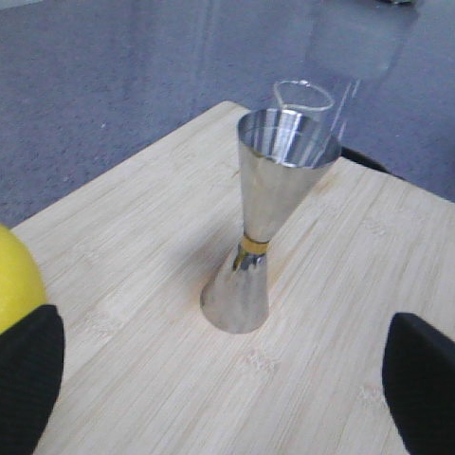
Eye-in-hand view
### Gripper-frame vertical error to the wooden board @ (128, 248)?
Down by 0.055 meters

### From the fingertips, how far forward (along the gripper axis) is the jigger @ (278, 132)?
0.127 meters

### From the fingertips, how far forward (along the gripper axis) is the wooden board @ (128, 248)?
0.170 meters

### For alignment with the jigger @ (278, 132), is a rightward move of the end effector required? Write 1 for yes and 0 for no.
1

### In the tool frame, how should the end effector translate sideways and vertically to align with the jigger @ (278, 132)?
Right by 0.026 meters / up by 0.027 meters

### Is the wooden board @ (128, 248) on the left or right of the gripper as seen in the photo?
Left

